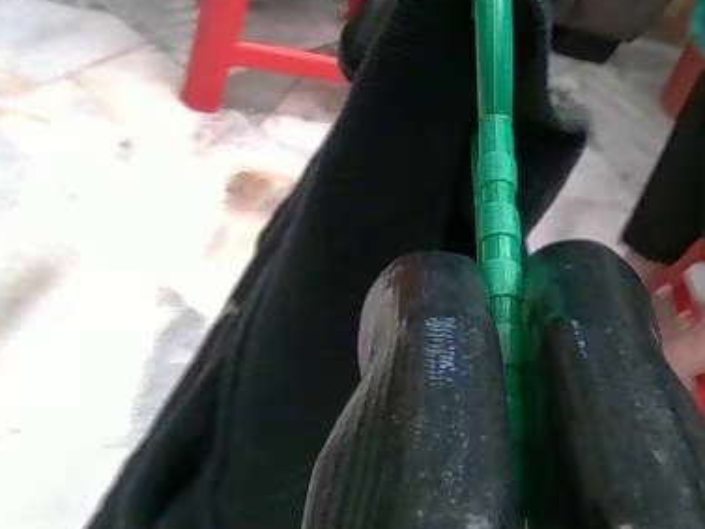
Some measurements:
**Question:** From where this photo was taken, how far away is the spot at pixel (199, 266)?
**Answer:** 108.1 centimeters, roughly.

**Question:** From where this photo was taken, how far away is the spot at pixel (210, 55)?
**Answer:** 119.4 centimeters, roughly.

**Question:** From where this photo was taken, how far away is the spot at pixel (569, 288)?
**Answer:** 8.0 centimeters, roughly.

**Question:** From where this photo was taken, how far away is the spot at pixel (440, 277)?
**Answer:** 8.4 centimeters, roughly.

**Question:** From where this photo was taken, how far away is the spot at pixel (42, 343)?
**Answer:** 95.7 centimeters, roughly.

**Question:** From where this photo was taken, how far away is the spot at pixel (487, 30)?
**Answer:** 10.7 centimeters, roughly.

